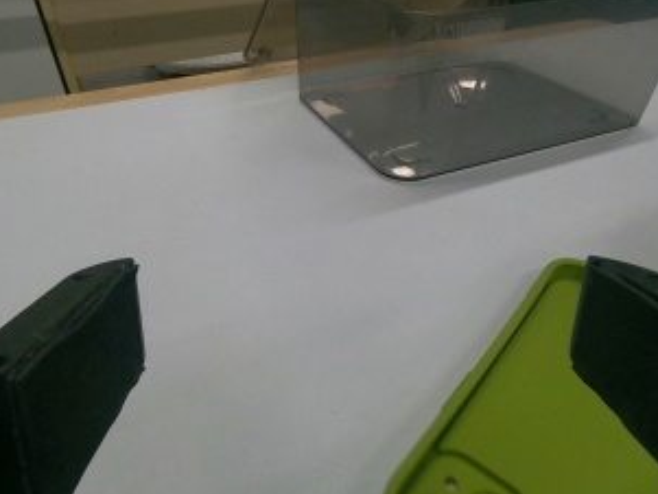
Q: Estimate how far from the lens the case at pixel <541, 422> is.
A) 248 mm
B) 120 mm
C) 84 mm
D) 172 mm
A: D) 172 mm
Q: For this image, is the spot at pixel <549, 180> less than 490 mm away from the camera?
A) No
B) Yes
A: B) Yes
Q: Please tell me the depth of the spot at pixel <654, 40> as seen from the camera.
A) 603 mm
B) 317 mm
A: B) 317 mm
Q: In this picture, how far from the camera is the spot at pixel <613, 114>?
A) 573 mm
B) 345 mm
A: B) 345 mm
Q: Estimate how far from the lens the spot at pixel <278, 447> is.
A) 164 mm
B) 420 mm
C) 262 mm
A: A) 164 mm
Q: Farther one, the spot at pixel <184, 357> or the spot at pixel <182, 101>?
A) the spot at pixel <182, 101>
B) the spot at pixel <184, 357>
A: A) the spot at pixel <182, 101>
